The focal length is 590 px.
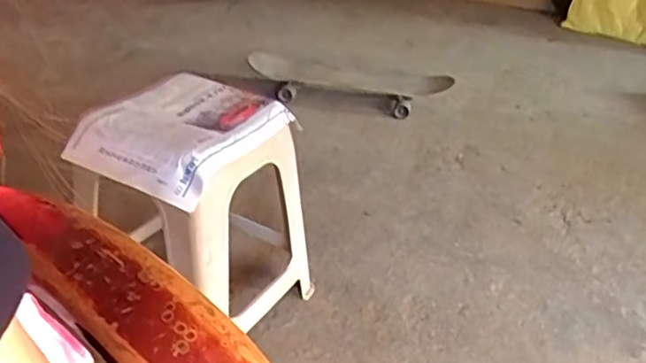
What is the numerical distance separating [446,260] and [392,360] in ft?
1.19

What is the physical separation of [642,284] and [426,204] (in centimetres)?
62.3

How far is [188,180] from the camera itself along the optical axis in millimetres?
876

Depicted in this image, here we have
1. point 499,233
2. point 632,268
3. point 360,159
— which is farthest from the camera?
point 360,159

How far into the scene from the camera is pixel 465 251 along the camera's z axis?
1438 mm

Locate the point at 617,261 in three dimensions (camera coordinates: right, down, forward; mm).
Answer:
(672, 183, 1347)

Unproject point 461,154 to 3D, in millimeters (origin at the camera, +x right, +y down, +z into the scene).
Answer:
(427, -83, 1820)

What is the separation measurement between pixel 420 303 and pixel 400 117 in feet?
2.73

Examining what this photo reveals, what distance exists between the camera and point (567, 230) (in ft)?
4.79

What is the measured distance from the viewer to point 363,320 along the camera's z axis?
1.26 m

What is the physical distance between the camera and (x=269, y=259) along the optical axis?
4.333 feet

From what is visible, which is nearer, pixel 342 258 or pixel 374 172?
pixel 342 258

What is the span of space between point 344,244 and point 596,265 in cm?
58.9

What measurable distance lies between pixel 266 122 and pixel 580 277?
0.81 m

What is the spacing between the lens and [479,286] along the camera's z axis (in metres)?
1.34

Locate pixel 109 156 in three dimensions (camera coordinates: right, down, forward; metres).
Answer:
(-0.333, -0.039, 0.918)

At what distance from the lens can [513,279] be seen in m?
1.35

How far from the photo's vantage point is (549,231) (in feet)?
4.77

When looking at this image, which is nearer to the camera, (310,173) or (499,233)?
(499,233)

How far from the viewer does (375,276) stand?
1.39m

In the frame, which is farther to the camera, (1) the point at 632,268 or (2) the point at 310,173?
(2) the point at 310,173

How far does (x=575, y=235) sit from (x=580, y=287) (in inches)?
7.14

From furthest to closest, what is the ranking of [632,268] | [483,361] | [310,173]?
[310,173]
[632,268]
[483,361]
